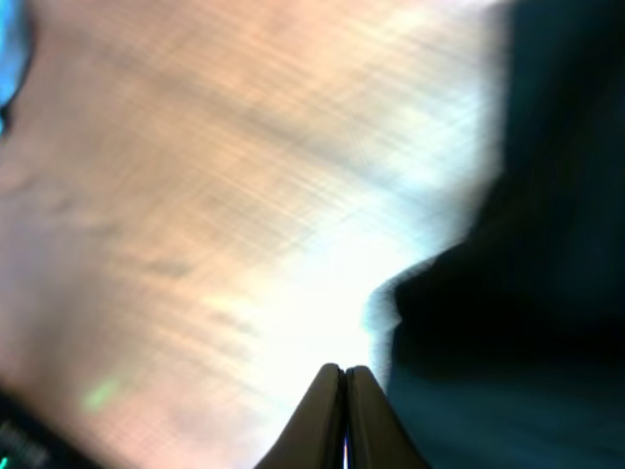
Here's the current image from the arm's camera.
Question: What distance lies between the black garment at (580, 357) and the tips of the gripper?
Answer: Approximately 0.104 meters

